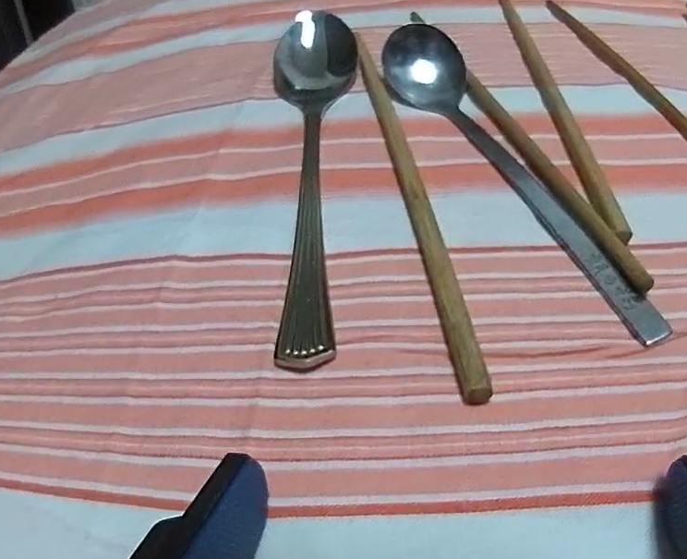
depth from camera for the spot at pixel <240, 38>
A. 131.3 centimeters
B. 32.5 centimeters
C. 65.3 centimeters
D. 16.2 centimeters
B
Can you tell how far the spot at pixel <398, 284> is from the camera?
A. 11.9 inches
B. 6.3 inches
B
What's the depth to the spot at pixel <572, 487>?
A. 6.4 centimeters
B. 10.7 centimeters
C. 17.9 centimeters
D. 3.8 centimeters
B
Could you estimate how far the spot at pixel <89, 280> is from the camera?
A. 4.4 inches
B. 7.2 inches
B
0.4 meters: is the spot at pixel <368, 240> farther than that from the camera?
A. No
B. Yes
A
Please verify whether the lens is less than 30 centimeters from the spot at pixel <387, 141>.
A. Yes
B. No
A
